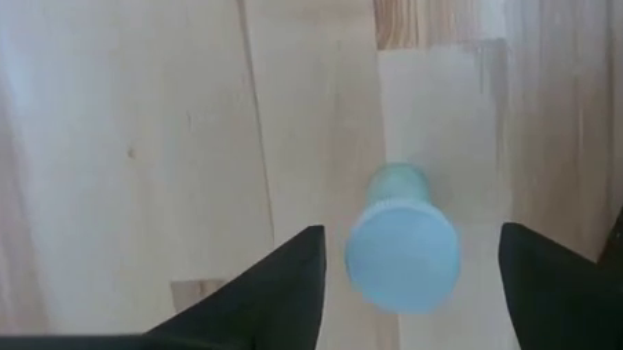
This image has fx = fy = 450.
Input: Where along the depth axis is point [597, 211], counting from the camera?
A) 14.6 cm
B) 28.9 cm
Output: A
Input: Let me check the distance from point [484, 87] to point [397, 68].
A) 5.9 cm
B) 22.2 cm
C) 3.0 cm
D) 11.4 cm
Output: C
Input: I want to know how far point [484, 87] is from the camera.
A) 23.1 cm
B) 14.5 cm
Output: B
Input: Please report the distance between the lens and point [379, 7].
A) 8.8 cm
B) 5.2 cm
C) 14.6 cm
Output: C
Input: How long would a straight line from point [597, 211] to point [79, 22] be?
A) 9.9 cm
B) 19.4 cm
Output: B
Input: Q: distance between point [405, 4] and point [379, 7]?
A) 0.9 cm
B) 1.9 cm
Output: A
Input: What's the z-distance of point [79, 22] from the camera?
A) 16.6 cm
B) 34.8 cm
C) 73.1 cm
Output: A
